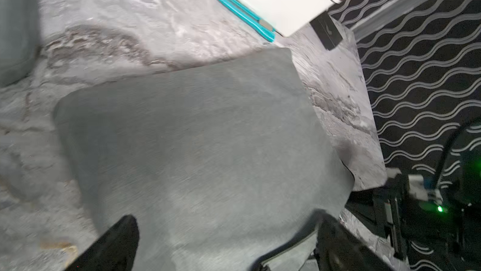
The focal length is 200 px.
1. Does the end effector have to travel left to line up with the grey fabric @ column 201, row 149?
Yep
2. Along the approach axis, how far is the grey fabric @ column 201, row 149 ahead of the jaws in millimetres?
Around 142 millimetres
